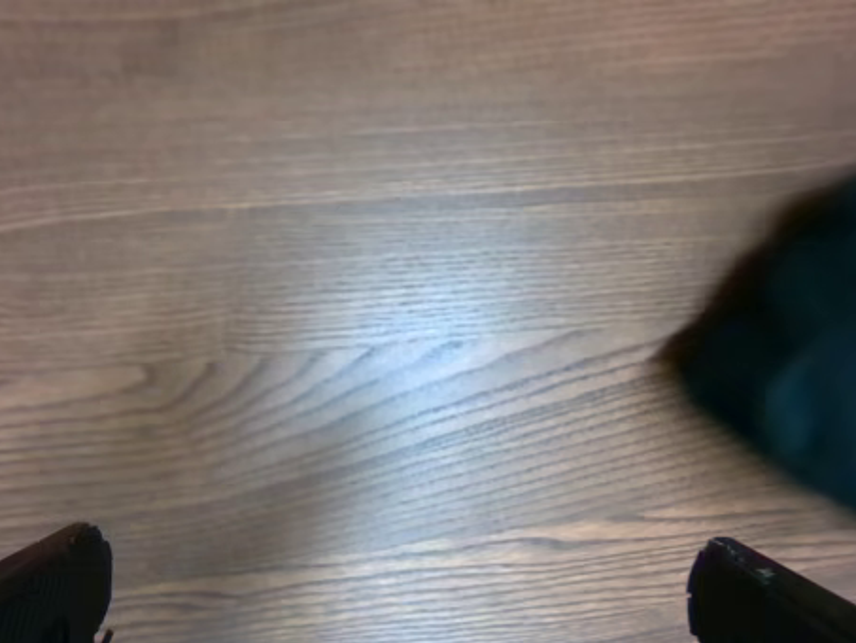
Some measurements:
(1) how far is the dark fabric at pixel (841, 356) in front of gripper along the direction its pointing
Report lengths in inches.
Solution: That'd be 9.4 in.
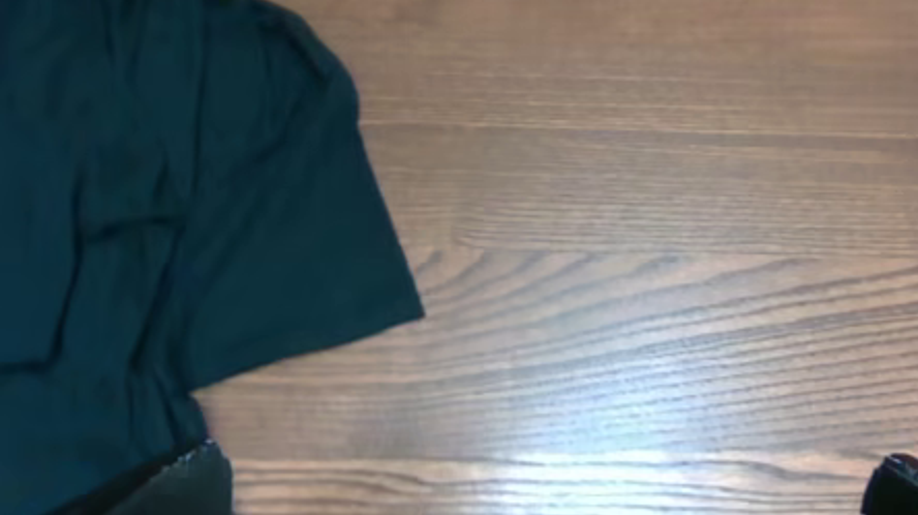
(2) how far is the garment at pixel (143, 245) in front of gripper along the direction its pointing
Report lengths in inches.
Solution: That'd be 10.2 in.
